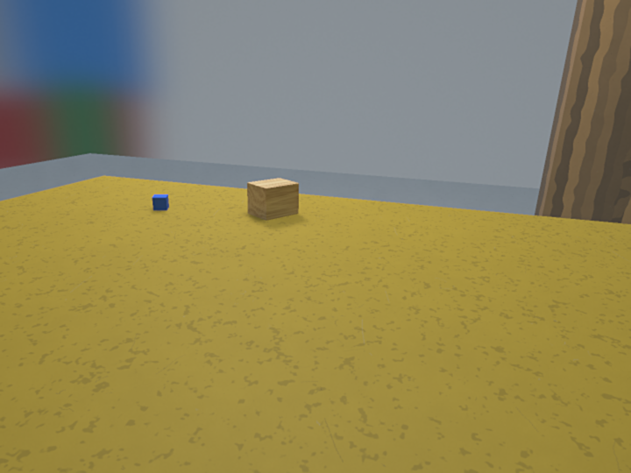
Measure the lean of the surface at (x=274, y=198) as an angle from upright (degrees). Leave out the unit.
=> 0
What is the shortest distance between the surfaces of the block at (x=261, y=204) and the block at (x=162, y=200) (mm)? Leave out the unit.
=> 136
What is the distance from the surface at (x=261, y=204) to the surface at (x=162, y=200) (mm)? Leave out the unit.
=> 171
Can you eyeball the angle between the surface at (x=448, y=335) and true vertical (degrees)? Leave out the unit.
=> 90
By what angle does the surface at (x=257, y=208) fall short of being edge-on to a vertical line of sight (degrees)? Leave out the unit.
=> 0
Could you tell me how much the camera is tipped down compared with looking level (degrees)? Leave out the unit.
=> 19
